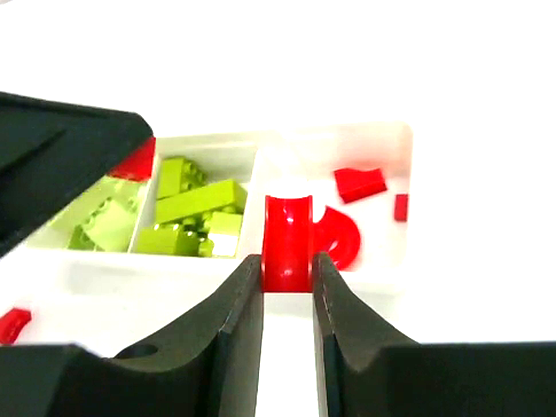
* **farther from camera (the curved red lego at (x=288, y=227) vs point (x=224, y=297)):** The curved red lego at (x=288, y=227).
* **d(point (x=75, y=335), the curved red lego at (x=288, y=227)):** 290mm.
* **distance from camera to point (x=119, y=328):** 351mm.
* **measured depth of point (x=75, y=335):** 366mm.
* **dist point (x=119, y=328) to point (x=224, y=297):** 278mm.
